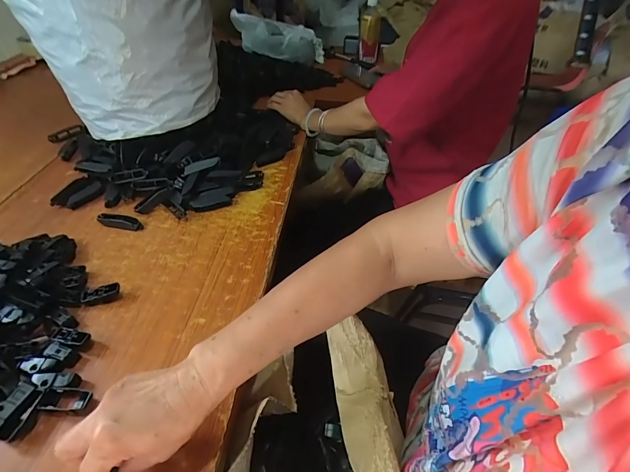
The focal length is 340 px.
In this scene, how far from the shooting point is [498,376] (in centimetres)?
24.1

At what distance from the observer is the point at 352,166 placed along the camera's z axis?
0.887 metres

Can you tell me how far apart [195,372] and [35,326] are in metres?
0.272

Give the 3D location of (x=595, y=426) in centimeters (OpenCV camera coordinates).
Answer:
(14.3, 9.7, 17.3)

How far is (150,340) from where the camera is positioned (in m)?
0.431

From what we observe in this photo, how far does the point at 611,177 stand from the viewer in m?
0.185

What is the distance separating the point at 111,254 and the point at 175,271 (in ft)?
0.368

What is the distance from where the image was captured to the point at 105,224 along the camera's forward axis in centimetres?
56.8

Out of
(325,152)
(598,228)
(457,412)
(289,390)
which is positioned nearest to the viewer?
(598,228)

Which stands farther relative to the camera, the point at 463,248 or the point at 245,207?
the point at 245,207

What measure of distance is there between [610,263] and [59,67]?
28.81 inches

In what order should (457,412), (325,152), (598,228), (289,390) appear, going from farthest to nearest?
(325,152), (289,390), (457,412), (598,228)

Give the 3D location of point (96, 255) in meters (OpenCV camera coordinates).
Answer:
(-0.339, 0.030, 0.528)

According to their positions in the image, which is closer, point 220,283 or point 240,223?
point 220,283

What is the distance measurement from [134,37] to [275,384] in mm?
548

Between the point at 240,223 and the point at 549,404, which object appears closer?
the point at 549,404

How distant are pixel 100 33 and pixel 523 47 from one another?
63.0cm

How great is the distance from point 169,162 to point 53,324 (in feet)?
1.049

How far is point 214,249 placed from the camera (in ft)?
1.777

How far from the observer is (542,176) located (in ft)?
0.734

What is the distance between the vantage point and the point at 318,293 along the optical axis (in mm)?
330

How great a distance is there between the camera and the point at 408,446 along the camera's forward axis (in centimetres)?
39.2

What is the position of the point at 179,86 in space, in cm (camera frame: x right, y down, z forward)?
(-23.8, -26.1, 59.6)
